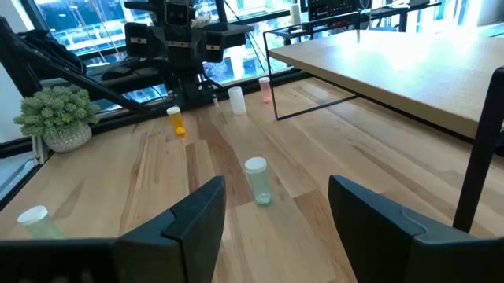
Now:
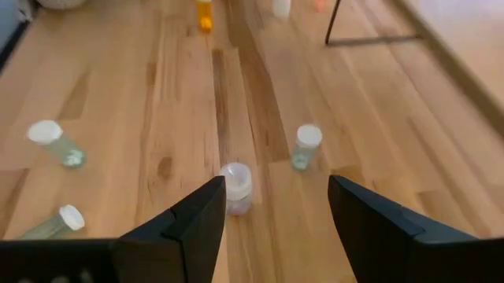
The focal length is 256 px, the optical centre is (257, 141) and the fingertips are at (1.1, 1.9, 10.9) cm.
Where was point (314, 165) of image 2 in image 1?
[277, 198]
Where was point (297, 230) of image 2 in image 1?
[266, 253]
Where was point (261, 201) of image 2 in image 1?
[230, 238]
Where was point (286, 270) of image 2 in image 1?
out of view
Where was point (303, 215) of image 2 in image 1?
[271, 238]
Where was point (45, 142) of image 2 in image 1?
[30, 222]
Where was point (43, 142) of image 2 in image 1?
[28, 222]
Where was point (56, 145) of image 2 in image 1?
[39, 225]
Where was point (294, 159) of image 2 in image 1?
[258, 197]
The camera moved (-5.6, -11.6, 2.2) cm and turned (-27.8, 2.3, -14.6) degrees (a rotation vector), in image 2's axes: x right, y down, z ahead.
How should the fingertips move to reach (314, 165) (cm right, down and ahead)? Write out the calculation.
Match in image 1: (277, 198)
Lens distortion: small
Corrected for the turn = (277, 198) rotated by (27.8, -2.3, 14.6) degrees = (268, 75)
Disparity in y = 75 - 165 = -90 px
Pixels from centre = 75 - 141 = -66 px
Depth = (focal length * move down - pixels from centre * move ahead) / disparity = (256 * (-11.6) - (-66) * 2.2) / (-90) = (-2969.6 - (-145.2)) / (-90) = -2824.4 / (-90) = 31.4 cm
Right of the camera = (x - centre x) * depth / focal length = (314 - 257) * 31.4 / 256 = 7.0 cm
Down from the camera = (y - centre y) * depth / focal length = (165 - 141) * 31.4 / 256 = 2.9 cm
From the fingertips = (right, down, depth) - fingertips = (7.0, 2.9, 31.4) - (1.1, 1.9, 10.9) = (5.9, 1.0, 20.5) cm
Between the fingers? no
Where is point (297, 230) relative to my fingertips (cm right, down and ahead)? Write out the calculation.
Match in image 1: (266, 253)
Lens distortion: small
Corrected for the turn = (266, 253) rotated by (27.8, -2.3, 14.6) degrees = (244, 121)
Disparity in y = 121 - 230 = -109 px
Pixels from centre = 121 - 141 = -20 px
Depth = (focal length * move down - pixels from centre * move ahead) / disparity = (256 * (-11.6) - (-20) * 2.2) / (-109) = (-2969.6 - (-44)) / (-109) = -2925.6 / (-109) = 26.8 cm
Right of the camera = (x - centre x) * depth / focal length = (297 - 257) * 26.8 / 256 = 4.2 cm
Down from the camera = (y - centre y) * depth / focal length = (230 - 141) * 26.8 / 256 = 9.3 cm
From the fingertips = (right, down, depth) - fingertips = (4.2, 9.3, 26.8) - (1.1, 1.9, 10.9) = (3.1, 7.4, 15.9) cm
Between the fingers? no
